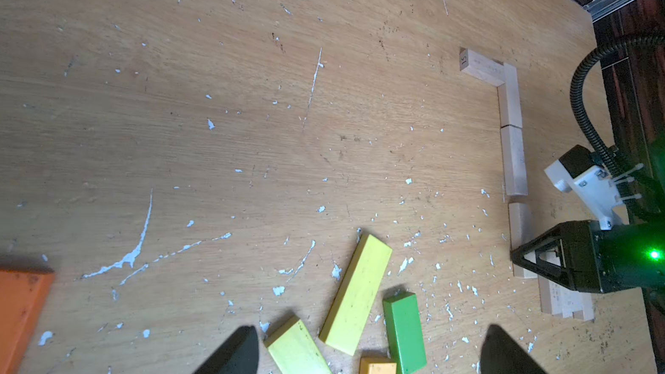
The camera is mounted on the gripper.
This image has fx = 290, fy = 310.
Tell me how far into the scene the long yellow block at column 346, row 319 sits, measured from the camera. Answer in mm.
It's about 235 mm away.
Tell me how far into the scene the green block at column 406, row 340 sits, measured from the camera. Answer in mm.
It's about 258 mm away.
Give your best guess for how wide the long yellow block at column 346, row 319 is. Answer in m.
I'd put it at 0.032 m.
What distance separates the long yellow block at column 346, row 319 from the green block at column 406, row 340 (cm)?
The distance is about 6.4 cm.
